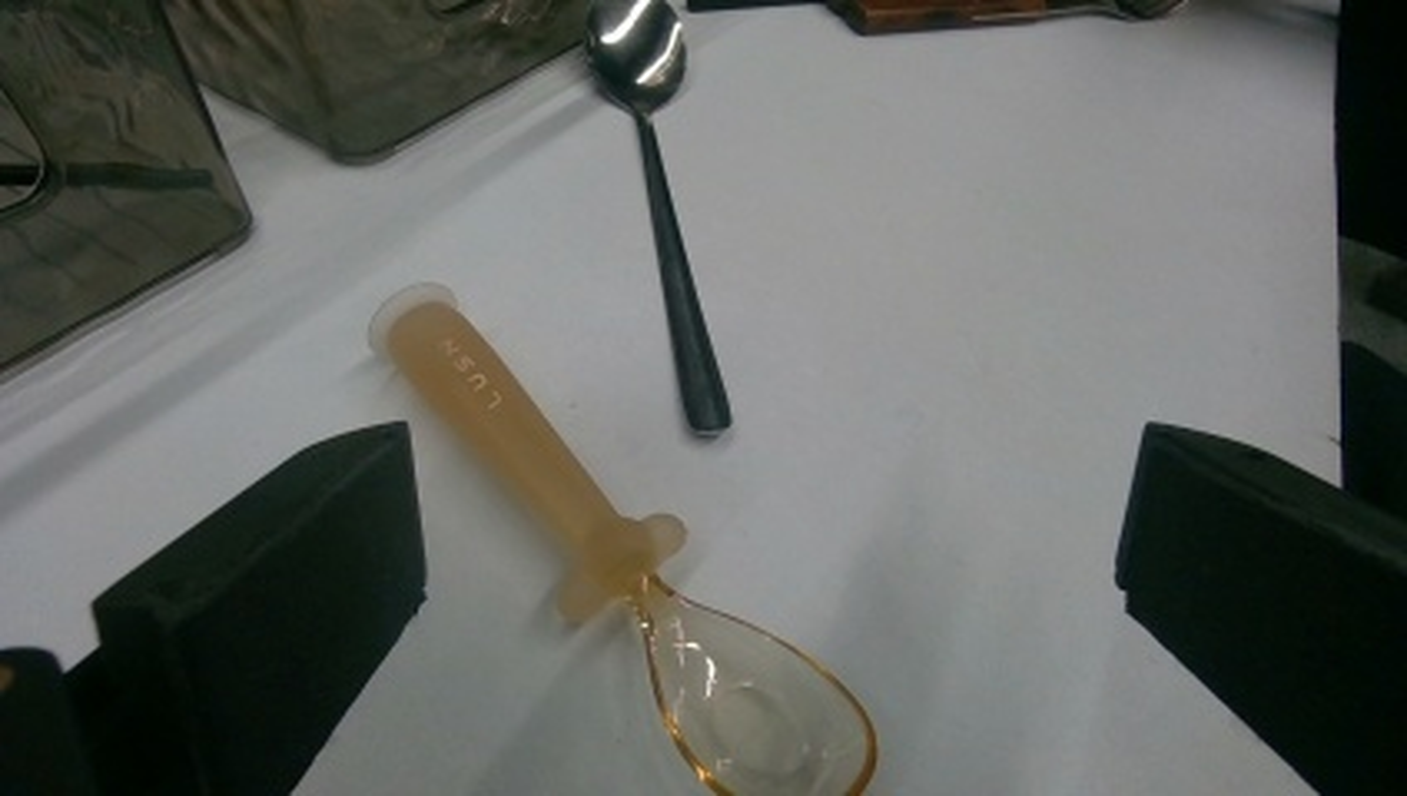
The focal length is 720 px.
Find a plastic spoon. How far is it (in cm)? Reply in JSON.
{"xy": [768, 728], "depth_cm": 12.7}
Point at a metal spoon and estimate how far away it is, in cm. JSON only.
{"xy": [628, 77], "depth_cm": 23.9}
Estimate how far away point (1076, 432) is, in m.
0.180
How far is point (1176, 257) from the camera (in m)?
0.231
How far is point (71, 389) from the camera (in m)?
0.152
